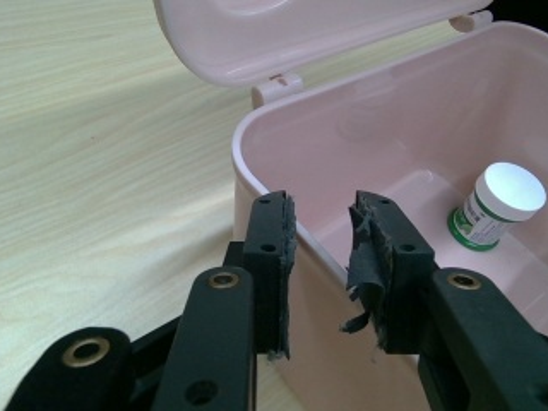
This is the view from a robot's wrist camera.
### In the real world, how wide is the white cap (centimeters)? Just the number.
4.0

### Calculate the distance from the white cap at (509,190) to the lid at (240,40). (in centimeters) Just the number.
19.5

